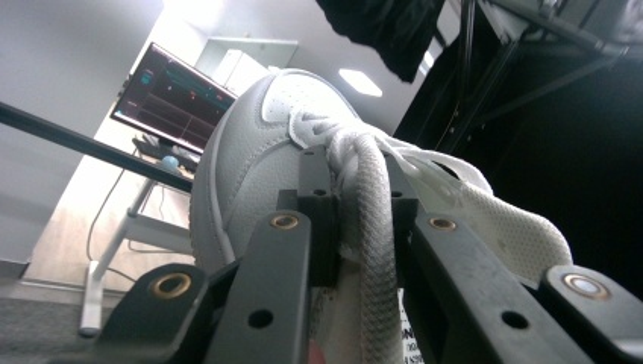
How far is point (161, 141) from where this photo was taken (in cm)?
155.4

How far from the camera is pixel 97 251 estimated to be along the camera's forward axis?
172.7cm

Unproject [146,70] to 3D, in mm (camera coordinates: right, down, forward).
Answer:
(-734, -468, 1370)

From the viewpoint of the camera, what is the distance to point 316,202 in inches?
3.37

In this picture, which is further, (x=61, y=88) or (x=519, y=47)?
(x=519, y=47)

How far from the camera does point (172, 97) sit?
1.482 metres

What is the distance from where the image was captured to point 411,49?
5.734ft

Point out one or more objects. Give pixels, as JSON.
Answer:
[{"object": "sneaker", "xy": [258, 152]}]

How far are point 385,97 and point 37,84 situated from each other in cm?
415.4

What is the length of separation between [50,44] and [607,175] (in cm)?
211.2

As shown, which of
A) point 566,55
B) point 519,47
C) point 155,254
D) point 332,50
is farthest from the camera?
point 332,50

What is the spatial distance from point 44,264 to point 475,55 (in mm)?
2297

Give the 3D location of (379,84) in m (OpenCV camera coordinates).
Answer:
(0.821, -1.382, 4.636)

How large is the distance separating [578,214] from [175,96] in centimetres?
174.9

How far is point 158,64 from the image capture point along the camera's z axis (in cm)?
138.8

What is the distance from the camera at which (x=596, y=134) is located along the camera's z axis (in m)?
1.316

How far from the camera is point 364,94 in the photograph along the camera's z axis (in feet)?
16.320

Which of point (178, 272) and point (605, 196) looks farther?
point (605, 196)
